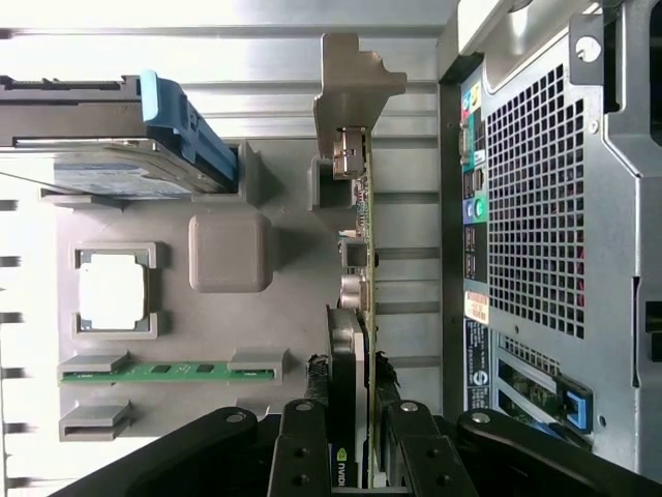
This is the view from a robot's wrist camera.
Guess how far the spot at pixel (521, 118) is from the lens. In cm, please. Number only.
19.9
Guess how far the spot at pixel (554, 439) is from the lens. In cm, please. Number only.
9.2
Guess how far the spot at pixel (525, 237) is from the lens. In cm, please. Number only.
20.1
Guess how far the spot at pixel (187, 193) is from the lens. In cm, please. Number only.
25.0
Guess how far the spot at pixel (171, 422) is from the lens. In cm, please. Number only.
28.6
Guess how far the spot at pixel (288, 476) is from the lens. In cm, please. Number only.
7.5
